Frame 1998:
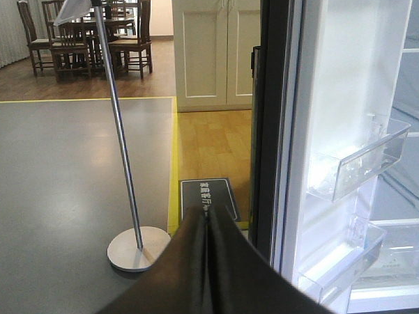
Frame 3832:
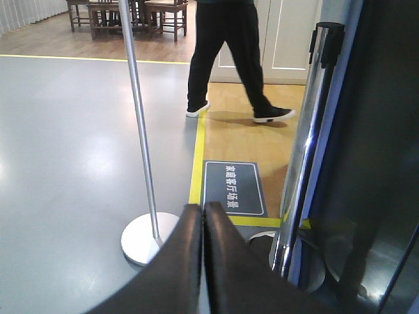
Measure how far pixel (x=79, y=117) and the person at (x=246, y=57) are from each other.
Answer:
4.0 feet
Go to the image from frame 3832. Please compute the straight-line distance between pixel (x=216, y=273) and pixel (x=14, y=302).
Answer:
4.2 feet
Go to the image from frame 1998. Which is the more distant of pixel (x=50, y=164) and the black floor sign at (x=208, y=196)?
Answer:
pixel (x=50, y=164)
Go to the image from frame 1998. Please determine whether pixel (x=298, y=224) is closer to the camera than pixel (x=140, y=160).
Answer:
yes
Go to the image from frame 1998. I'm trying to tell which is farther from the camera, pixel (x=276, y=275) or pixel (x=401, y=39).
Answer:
pixel (x=401, y=39)
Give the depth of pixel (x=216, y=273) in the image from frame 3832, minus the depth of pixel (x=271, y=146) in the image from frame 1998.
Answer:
-1.8 feet
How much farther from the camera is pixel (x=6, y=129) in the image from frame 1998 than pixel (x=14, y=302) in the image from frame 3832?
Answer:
6.4 feet
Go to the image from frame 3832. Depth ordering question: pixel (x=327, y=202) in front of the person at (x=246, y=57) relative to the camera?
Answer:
yes
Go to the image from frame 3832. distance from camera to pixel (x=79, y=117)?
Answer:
7.5 feet
